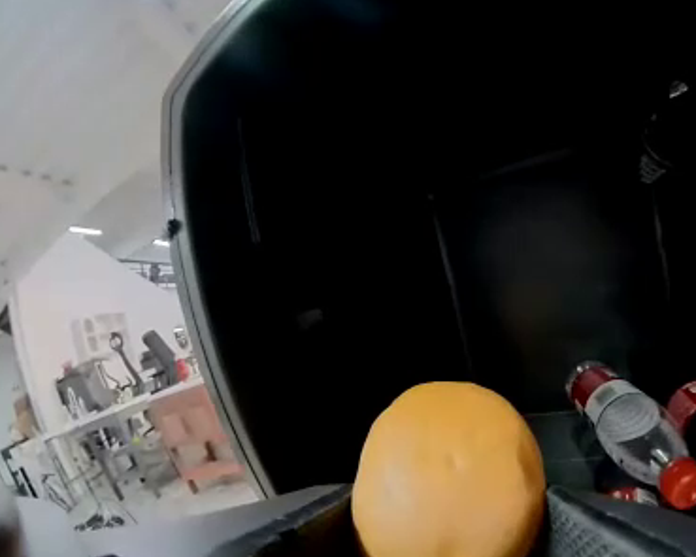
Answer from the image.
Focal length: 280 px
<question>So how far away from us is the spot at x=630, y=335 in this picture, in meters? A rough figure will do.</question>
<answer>Roughly 0.24m.</answer>
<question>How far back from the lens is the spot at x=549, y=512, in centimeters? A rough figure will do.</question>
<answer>Close to 5cm.</answer>
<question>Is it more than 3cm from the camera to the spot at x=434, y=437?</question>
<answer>yep</answer>
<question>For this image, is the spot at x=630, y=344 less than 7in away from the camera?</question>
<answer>nope</answer>
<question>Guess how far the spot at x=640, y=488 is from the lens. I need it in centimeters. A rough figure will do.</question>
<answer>Close to 11cm.</answer>
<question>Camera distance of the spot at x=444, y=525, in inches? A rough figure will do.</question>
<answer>That's 2in.</answer>
